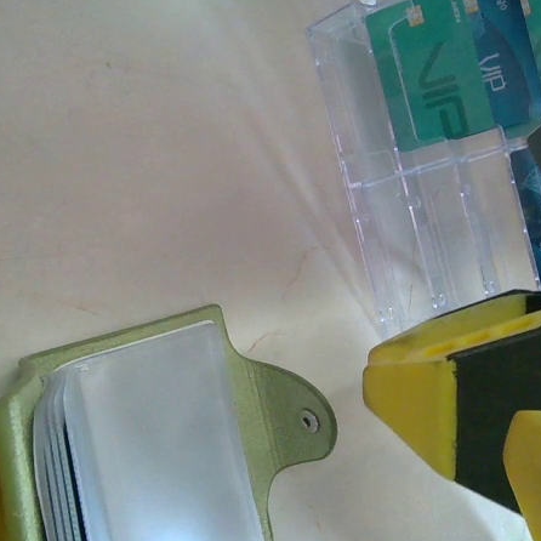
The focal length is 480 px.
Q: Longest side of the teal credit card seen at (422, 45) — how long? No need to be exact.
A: Best guess, 82 mm.
